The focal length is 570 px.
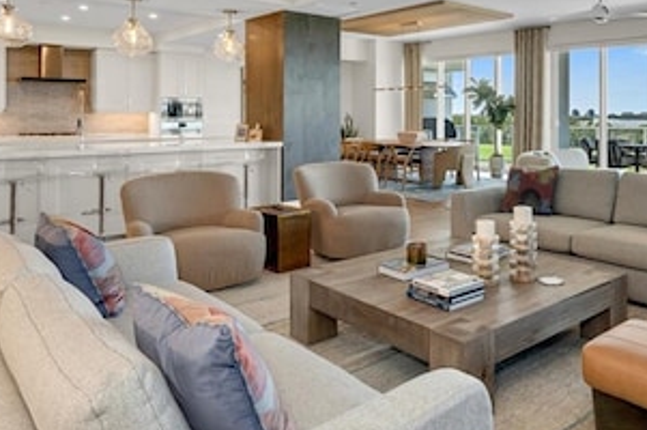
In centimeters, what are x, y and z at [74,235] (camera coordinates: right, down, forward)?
(-99, 5, 272)

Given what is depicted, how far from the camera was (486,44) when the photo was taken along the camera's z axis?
10.6m

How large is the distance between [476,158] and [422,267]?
810 centimetres

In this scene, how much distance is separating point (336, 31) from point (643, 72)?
5.37 metres

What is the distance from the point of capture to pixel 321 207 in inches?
196

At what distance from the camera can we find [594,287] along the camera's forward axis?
111 inches

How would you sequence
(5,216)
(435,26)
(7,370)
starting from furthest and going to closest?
1. (435,26)
2. (5,216)
3. (7,370)

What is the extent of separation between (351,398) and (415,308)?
92 centimetres

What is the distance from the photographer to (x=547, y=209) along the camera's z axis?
14.7ft

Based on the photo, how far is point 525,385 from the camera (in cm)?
276

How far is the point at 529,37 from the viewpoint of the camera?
9.59m

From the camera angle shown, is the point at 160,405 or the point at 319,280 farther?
the point at 319,280

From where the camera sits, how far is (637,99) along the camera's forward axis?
8553mm

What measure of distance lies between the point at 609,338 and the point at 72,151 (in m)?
5.19

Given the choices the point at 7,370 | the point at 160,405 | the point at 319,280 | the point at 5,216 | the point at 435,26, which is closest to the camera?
the point at 160,405

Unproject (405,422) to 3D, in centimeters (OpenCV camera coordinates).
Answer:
(19, 43, 131)

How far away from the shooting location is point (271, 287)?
4527 mm

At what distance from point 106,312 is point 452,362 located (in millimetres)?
1425

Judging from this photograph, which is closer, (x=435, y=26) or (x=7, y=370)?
(x=7, y=370)

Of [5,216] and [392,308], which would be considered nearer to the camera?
[392,308]

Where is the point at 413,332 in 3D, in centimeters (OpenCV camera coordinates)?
(42, 50, 259)

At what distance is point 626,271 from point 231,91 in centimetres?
921

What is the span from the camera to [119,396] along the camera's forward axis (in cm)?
120
